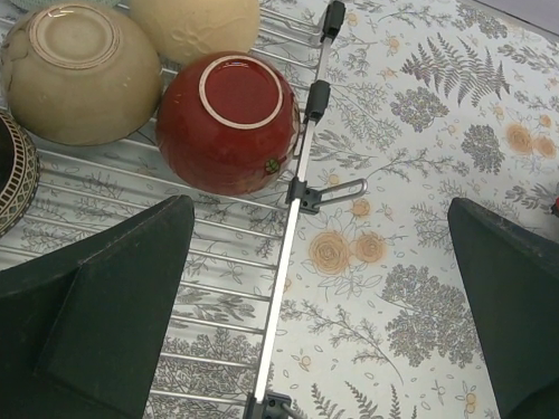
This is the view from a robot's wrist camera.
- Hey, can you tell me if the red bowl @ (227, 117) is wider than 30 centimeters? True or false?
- false
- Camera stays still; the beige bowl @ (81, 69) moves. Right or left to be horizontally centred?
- right
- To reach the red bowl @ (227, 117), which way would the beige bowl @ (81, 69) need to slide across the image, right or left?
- right
